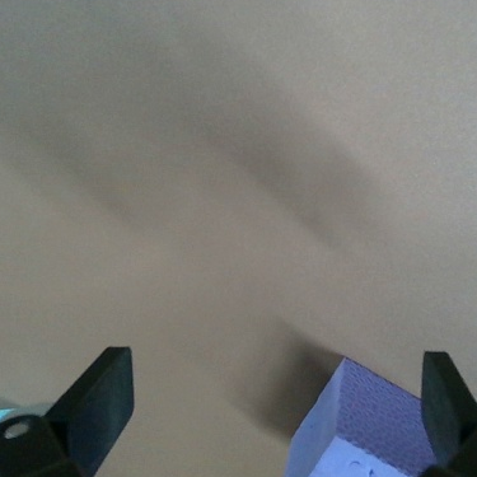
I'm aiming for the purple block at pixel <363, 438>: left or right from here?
right

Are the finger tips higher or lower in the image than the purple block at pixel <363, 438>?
higher

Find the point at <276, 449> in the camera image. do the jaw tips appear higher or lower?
higher

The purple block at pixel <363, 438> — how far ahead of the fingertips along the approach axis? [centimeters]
roughly 4.2 centimeters

